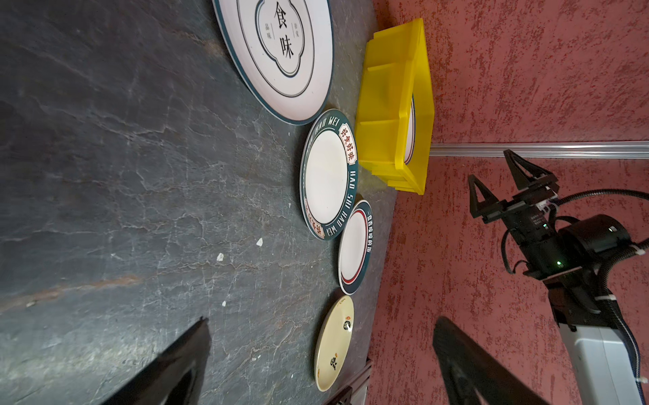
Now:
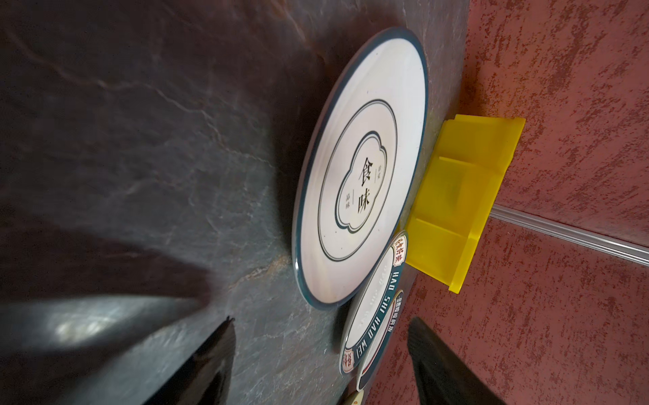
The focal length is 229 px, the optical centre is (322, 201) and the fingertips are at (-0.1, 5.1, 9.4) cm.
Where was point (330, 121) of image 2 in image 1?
out of view
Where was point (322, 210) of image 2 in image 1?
[242, 16]
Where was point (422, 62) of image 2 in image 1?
out of view
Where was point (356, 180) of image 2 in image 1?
[272, 16]
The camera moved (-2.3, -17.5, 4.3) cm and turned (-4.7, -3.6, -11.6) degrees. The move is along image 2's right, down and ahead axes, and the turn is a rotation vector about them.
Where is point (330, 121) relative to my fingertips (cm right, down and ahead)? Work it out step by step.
Match in image 1: out of view, so can't triangulate
Estimated depth: about 9.9 cm
Right of the camera: about 0.3 cm
Down from the camera: about -3.2 cm
From the fingertips = (right, down, depth) - fingertips = (0.3, -3.2, 9.9) - (-0.1, 5.1, 9.4) = (0.4, -8.3, 0.5) cm
Would closing now pinch that exact spot? no
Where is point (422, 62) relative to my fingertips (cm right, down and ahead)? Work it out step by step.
Match in image 1: out of view, so can't triangulate
Estimated depth: about 15.9 cm
Right of the camera: about 7.0 cm
Down from the camera: about -9.0 cm
From the fingertips = (right, down, depth) - fingertips = (7.0, -9.0, 15.9) - (-0.1, 5.1, 9.4) = (7.1, -14.1, 6.5) cm
Would closing now pinch that exact spot? no
